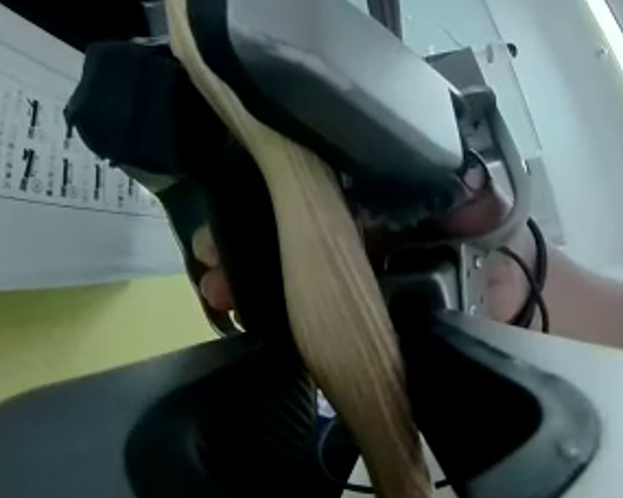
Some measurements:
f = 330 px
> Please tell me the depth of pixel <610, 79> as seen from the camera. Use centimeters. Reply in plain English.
The camera sees pixel <610, 79> at a depth of 215.3 centimeters.
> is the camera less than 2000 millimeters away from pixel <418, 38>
No.
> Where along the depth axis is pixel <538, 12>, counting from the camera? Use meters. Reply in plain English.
The camera sees pixel <538, 12> at a depth of 2.453 meters.
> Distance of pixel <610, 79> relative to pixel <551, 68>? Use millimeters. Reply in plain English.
Measured point to point, pixel <551, 68> and pixel <610, 79> are 641 millimeters apart.
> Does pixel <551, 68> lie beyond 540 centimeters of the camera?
No.
